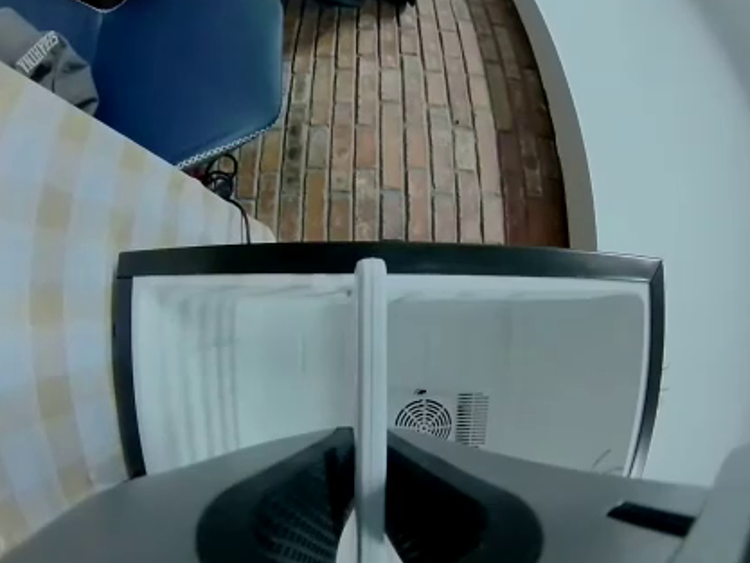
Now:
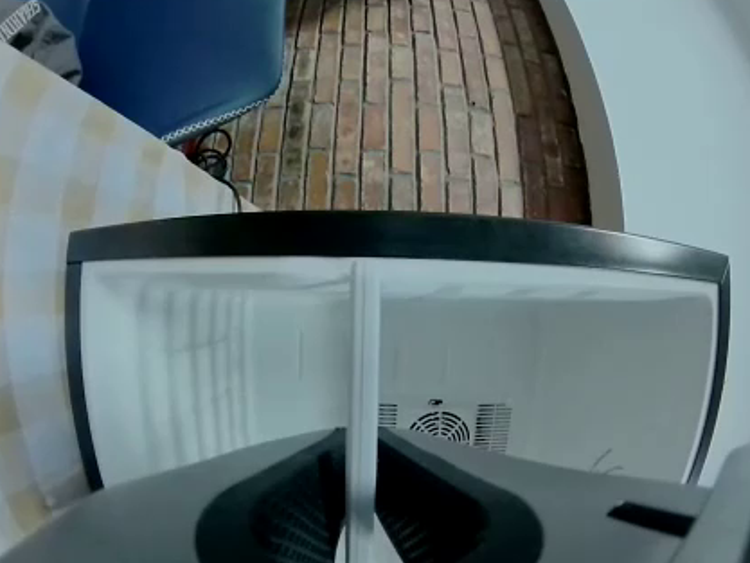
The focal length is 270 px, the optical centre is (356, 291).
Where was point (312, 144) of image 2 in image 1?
[309, 164]
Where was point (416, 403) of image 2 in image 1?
[403, 393]
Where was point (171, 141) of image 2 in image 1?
[186, 167]
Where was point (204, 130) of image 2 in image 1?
[214, 156]
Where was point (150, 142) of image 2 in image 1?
[172, 174]
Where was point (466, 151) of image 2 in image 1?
[450, 167]
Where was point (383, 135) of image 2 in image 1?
[374, 155]
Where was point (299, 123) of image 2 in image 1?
[297, 144]
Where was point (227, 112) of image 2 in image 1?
[234, 140]
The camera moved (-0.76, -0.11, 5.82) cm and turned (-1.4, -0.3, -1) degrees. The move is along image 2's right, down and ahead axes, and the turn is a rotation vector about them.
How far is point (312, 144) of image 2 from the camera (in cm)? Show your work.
Same point in image 1: (309, 164)
Lens distortion: too large to triangulate
Estimated depth: about 55.2 cm
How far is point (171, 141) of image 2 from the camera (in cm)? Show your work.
Same point in image 1: (186, 167)
Lens distortion: too large to triangulate
Estimated depth: about 31.3 cm
